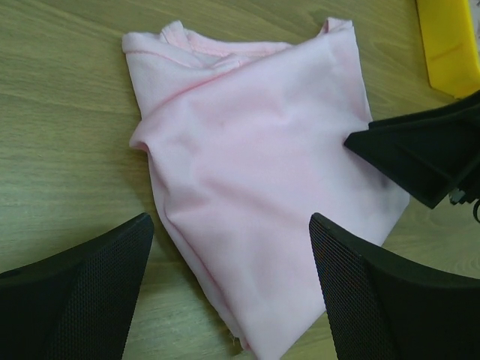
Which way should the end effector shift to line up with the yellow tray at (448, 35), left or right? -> right
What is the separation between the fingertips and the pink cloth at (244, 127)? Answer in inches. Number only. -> 3
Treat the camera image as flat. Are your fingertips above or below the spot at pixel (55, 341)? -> above
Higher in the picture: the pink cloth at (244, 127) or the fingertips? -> the pink cloth at (244, 127)
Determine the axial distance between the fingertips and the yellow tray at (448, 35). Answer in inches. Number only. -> 12
